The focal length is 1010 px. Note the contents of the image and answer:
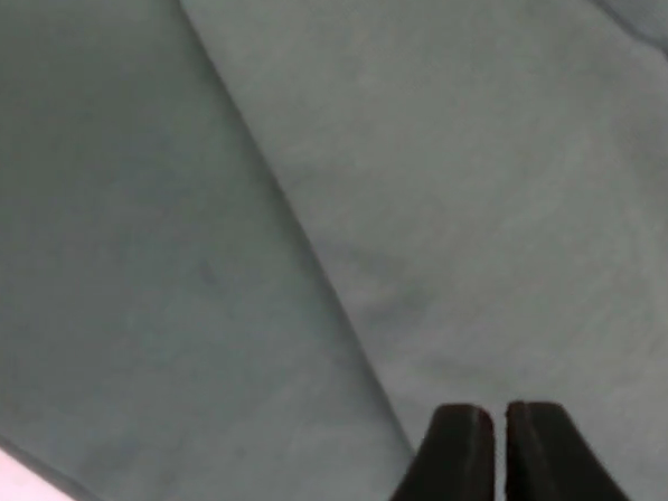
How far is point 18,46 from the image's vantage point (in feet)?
0.71

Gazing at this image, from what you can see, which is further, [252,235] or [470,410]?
[252,235]

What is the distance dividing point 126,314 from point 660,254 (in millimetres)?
107

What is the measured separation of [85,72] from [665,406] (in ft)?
0.43

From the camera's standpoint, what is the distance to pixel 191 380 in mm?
209

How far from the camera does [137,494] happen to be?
0.710 ft

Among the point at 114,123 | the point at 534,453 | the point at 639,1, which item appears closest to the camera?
the point at 534,453

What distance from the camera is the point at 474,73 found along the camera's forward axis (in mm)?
180

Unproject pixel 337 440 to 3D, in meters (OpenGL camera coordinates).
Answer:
(0.001, -0.036, -0.198)

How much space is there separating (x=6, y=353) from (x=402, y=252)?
0.09 meters

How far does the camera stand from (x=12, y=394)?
0.23m

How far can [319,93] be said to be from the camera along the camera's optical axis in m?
0.19

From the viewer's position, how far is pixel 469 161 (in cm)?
18.2

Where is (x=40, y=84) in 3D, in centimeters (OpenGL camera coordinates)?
(-5.9, 3.4, -21.5)

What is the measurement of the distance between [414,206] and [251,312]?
0.131 feet

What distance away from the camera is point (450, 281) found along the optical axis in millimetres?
186

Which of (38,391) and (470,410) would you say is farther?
(38,391)

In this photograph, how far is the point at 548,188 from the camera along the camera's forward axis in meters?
0.18

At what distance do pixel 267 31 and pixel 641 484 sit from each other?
109mm

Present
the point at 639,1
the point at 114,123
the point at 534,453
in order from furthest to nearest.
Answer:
the point at 114,123 > the point at 639,1 > the point at 534,453

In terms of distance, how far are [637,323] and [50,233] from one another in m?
0.12

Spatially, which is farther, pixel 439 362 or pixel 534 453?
pixel 439 362

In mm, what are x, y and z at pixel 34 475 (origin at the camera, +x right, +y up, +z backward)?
(-62, -47, -226)
